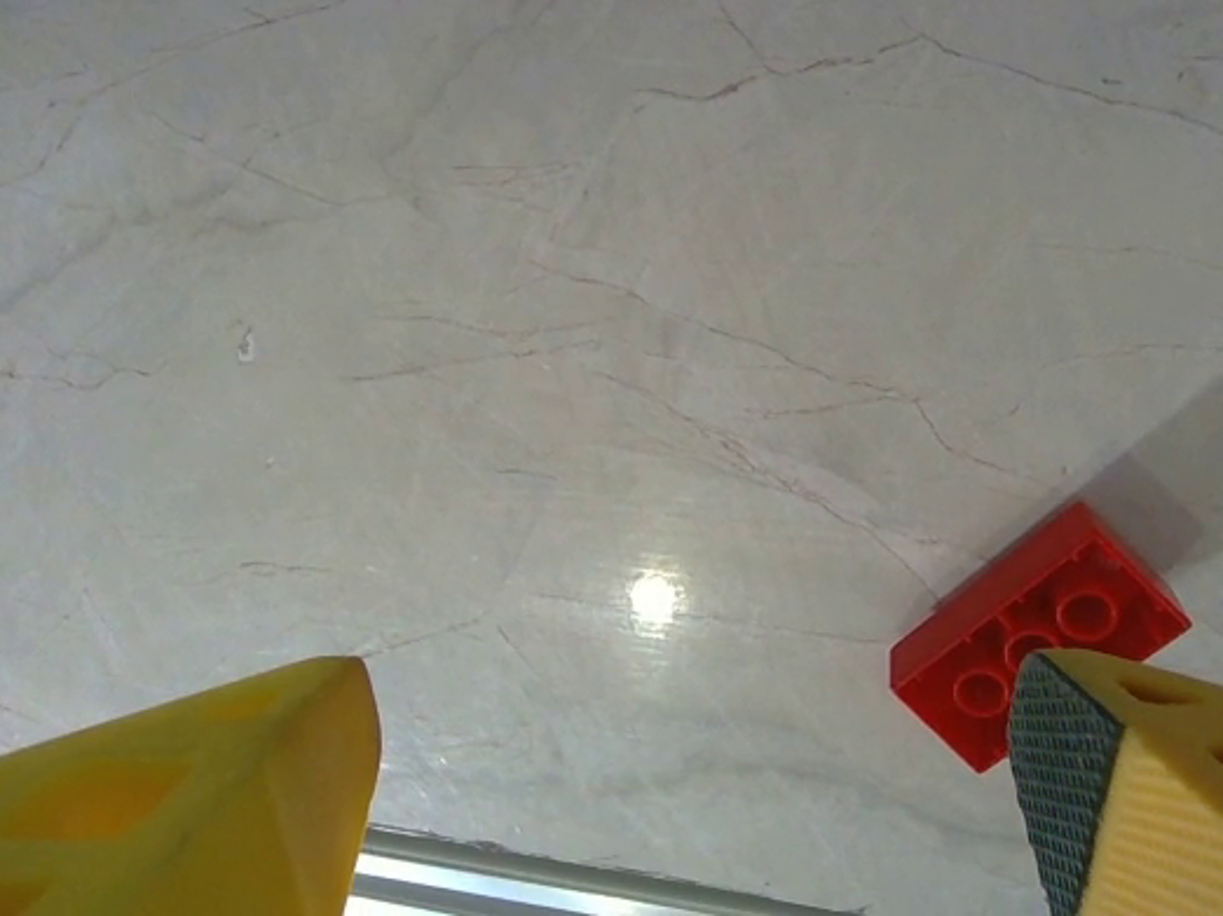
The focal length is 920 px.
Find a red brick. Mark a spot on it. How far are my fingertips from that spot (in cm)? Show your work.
Where the fingertips would meet: at (694, 704), depth ≈ 9.3 cm
Red brick: at (1025, 621), depth ≈ 21.7 cm
Forward = object depth - fingertip depth = 21.7 - 9.3 = 12.4 cm
Right of the fingertips ≈ 8.0 cm
Down from the fingertips ≈ 2.8 cm
Total distance = sqrt(forward^2 + right^2 + down^2) = sqrt(12.4^2 + 8.0^2 + 2.8^2) = 15.0 cm
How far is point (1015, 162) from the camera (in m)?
0.21
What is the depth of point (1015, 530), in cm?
23.4
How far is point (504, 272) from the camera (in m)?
0.25
